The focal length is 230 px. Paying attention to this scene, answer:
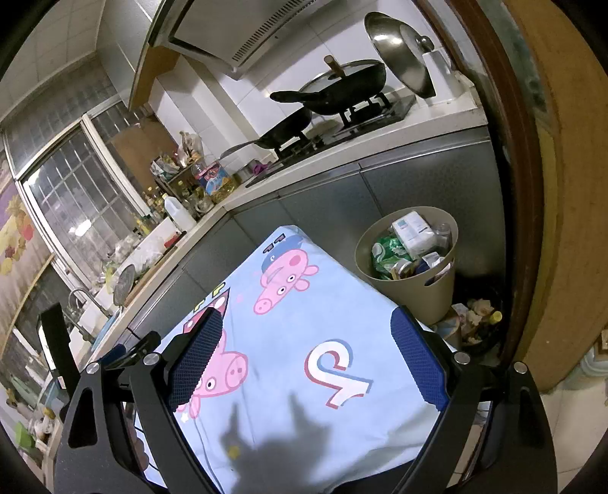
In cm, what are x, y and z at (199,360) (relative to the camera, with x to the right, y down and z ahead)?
(-4.6, 4.9, 8.7)

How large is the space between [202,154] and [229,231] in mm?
596

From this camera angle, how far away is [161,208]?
4.476 ft

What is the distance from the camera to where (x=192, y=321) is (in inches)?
23.63

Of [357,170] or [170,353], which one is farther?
[357,170]

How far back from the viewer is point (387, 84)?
2.538 feet

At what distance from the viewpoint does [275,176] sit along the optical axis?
803 mm

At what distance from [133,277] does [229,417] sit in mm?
1082

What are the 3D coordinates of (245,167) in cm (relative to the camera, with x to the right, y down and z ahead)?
(-35.9, -48.9, 131.4)

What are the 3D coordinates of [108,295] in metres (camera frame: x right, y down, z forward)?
(-1.194, 0.285, 1.023)

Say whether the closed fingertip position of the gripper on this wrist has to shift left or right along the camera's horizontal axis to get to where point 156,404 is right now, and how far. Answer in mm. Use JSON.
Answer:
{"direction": "left", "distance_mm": 47}

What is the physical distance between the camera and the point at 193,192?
1.368 m

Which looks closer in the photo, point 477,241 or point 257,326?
point 257,326

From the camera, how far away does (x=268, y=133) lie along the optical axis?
84.2cm

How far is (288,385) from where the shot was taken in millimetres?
299

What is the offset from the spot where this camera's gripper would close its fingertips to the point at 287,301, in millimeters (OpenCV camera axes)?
(-36, 64, 309)

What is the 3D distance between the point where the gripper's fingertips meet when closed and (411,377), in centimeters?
18.7

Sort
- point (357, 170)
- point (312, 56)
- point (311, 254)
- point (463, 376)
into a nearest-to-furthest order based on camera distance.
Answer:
point (463, 376)
point (311, 254)
point (357, 170)
point (312, 56)

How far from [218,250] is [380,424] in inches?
40.97

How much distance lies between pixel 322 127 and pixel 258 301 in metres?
0.942

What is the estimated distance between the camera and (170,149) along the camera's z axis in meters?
1.330

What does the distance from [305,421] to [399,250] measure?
0.363 meters

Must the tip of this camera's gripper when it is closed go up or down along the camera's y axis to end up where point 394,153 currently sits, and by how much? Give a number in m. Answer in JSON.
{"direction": "up", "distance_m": 0.270}

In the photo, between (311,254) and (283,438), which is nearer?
(283,438)

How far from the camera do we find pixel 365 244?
49.8 cm

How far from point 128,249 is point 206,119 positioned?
0.985 metres

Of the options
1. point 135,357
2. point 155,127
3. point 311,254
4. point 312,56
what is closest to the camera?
point 135,357
